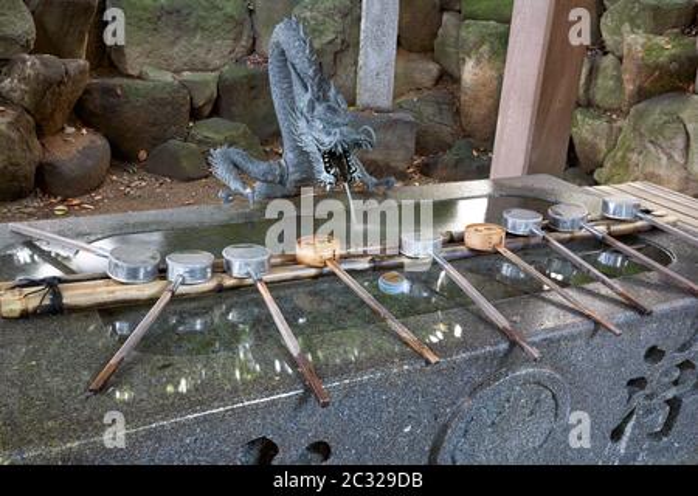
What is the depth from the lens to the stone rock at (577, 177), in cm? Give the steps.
Edge pixels: (563, 172), (594, 183)
True size across the line of sight ≈ 33.9 cm
Size in the image = √((594 - 563)² + (183 - 172)²) = 33 px
Focal length ≈ 620 px
Depth = focal length × true size / size in the image = 620 × 33.9 / 33 = 636.9 cm
